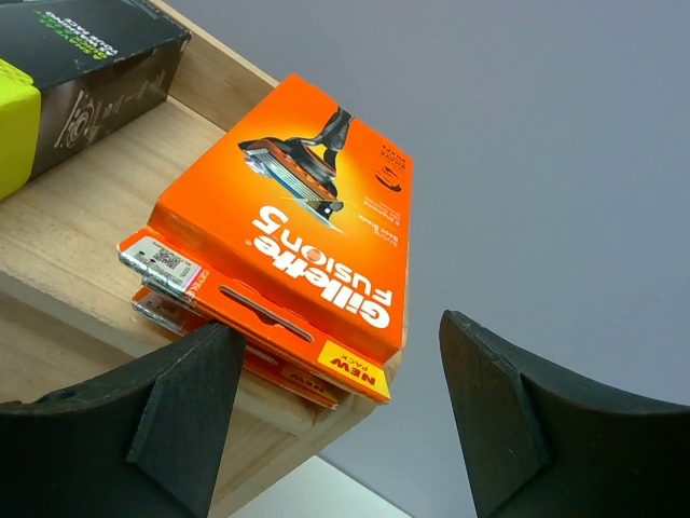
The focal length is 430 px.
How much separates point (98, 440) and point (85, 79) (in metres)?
0.186

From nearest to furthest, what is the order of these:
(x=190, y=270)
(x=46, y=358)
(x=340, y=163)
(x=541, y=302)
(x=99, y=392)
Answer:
(x=99, y=392) → (x=190, y=270) → (x=340, y=163) → (x=46, y=358) → (x=541, y=302)

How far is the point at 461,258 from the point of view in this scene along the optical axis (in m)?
0.426

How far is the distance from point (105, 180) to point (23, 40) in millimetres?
70

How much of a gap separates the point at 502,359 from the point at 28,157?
205 mm

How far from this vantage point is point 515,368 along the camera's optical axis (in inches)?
3.45

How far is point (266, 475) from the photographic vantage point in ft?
0.783

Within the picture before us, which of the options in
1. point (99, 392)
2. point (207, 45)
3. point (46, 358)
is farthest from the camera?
point (46, 358)

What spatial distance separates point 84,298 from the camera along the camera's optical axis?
7.11 inches

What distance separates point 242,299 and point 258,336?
0.014m

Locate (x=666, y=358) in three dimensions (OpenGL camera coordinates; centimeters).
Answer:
(33.3, -10.4, -43.1)

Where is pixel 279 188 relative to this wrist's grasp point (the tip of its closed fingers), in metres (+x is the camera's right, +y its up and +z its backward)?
(-0.024, 0.048, -0.033)

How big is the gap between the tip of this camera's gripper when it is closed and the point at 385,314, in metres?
0.025

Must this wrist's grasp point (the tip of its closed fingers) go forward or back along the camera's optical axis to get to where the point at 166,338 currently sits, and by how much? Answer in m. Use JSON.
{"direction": "forward", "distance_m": 0.040}

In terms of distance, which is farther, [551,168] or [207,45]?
[551,168]

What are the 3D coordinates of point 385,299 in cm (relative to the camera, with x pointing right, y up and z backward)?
(1.7, -1.7, -17.2)

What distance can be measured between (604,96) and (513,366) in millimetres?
332

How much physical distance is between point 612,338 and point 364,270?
37.7 centimetres

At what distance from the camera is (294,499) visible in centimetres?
61.3

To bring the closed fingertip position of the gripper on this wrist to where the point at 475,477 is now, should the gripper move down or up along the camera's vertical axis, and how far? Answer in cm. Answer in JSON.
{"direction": "down", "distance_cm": 3.7}

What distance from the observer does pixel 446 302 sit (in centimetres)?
45.9

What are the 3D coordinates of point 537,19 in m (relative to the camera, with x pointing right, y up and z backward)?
(0.147, 0.179, -0.316)

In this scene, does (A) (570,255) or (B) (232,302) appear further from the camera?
(A) (570,255)

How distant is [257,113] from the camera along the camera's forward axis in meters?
0.213

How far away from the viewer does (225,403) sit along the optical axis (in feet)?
0.412

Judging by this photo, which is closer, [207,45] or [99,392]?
[99,392]

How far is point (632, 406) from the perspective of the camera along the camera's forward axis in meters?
0.061
